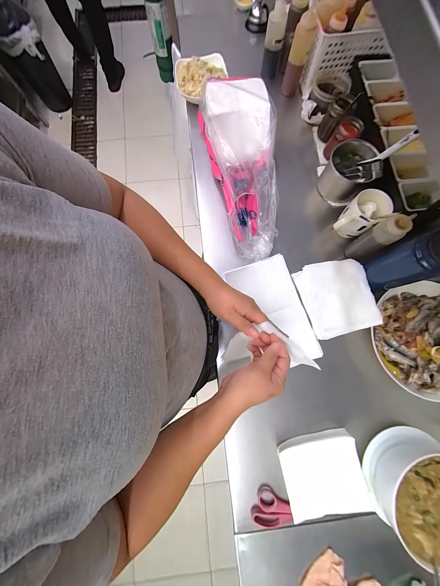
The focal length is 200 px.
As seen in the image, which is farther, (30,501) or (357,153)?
(357,153)

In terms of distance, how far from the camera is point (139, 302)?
189mm

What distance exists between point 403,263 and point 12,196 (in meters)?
0.55

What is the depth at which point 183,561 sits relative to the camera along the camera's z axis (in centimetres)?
108.9

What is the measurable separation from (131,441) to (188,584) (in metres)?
1.66

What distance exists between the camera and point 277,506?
41.4 cm

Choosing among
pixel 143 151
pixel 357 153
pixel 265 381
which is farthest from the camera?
pixel 143 151

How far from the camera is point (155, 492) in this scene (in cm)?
26.0

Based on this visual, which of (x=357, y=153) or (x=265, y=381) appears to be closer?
(x=265, y=381)

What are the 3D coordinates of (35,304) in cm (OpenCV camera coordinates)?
(-12.5, 0.8, 13.8)

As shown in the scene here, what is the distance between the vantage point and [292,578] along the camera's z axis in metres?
0.40

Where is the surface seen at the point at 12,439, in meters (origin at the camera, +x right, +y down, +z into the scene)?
(-0.118, 0.084, 0.116)

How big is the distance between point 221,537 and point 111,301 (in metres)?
1.59

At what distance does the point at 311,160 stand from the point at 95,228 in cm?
71.9

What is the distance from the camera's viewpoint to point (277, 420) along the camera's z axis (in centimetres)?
45.7

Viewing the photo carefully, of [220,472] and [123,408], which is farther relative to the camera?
[220,472]

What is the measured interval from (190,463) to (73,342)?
0.24 m

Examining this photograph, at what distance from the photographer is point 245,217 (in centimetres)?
49.6

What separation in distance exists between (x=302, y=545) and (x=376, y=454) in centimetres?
23.4

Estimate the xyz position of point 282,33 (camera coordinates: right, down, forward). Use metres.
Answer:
(0.172, -0.719, 0.562)

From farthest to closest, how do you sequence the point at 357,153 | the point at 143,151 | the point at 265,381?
the point at 143,151, the point at 357,153, the point at 265,381

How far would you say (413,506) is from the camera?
359mm

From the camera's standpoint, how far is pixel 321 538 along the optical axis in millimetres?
408
